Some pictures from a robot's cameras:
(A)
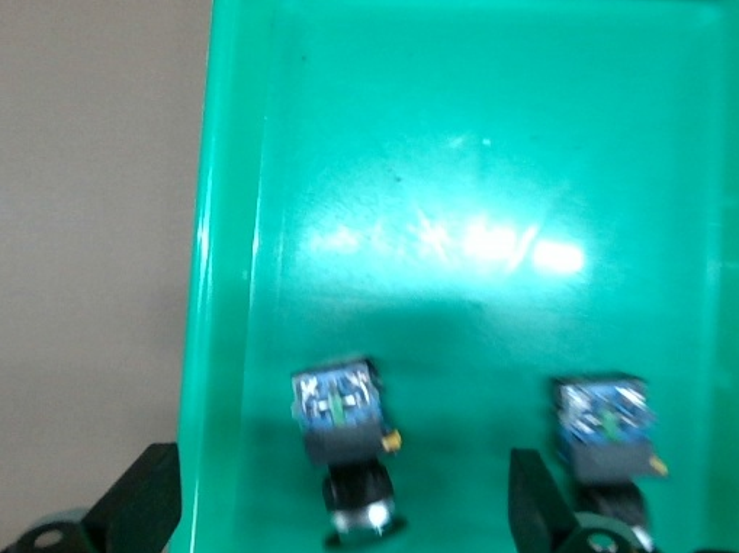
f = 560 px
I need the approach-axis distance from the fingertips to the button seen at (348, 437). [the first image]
About 6.2 cm, forward only.

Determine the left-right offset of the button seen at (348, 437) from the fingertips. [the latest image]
Best guess: 0.4 cm left.

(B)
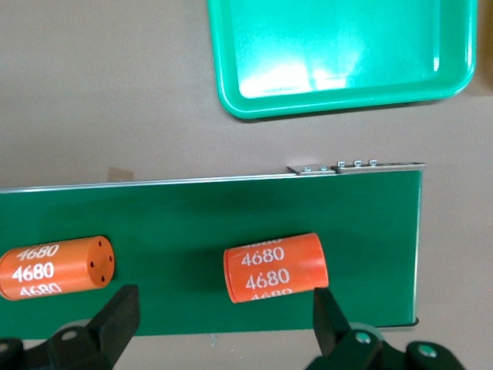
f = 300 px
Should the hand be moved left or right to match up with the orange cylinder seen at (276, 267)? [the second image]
That's right.

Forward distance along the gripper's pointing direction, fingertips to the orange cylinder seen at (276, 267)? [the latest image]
Roughly 7.3 cm.

